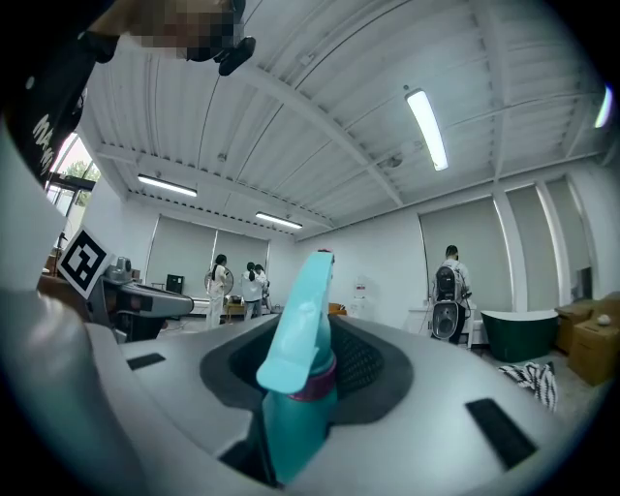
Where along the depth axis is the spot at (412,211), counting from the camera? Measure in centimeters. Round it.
263 cm

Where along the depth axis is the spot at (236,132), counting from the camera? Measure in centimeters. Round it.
142 cm

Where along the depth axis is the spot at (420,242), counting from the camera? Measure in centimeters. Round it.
243 cm

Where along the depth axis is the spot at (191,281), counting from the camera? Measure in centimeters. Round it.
321 cm

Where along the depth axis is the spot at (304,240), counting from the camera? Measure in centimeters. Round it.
504 cm

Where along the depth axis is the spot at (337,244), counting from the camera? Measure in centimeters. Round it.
393 cm

